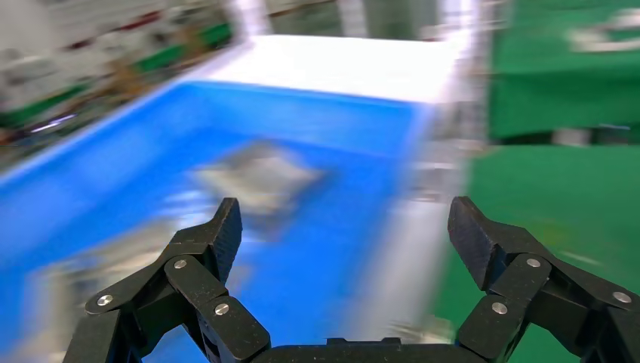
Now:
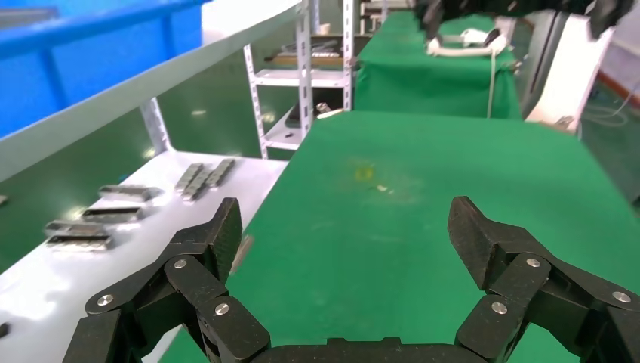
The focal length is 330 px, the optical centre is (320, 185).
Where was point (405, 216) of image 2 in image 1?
hidden
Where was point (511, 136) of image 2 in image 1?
out of view
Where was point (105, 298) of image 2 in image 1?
on the gripper
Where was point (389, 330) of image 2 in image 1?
out of view
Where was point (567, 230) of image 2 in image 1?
out of view
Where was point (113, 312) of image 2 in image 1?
on the gripper
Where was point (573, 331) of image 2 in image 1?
on the gripper
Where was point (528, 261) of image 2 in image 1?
on the gripper
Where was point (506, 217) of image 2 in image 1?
out of view
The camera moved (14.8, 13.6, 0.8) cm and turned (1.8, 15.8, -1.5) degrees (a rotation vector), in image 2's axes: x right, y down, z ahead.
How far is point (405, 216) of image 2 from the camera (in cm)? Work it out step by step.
Match in image 1: hidden, so can't triangulate
Estimated depth ≈ 53.5 cm
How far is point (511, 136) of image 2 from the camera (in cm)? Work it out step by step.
Match in image 1: out of view, so can't triangulate
Estimated depth ≈ 72.7 cm
